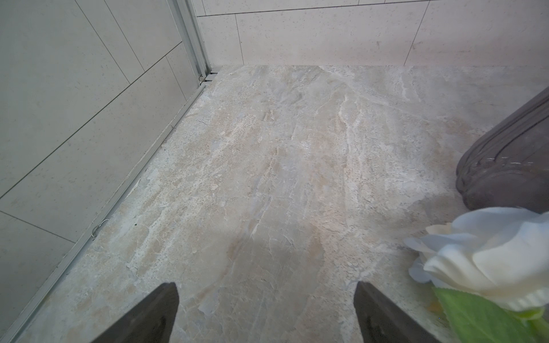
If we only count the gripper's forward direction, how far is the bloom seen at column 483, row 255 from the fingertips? 1.3 cm.
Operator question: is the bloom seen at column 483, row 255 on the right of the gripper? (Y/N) Y.
